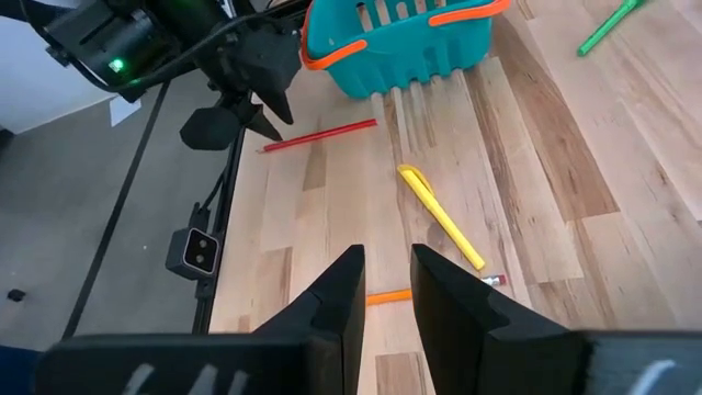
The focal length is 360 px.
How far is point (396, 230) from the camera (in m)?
0.356
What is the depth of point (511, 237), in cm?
31.4
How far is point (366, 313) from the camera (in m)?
0.324
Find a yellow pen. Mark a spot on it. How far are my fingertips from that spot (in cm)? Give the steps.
Where the fingertips would meet: pixel (392, 258), depth: about 10.9 cm
Yellow pen: pixel (415, 180), depth: about 36.6 cm
Ahead = object depth - fingertip depth = 36.6 - 10.9 = 25.7 cm
Right of the fingertips: about 4.8 cm
Down from the fingertips: about -3.7 cm
Total distance = sqrt(ahead^2 + right^2 + down^2) = sqrt(25.7^2 + 4.8^2 + (-3.7)^2) = 26.4 cm
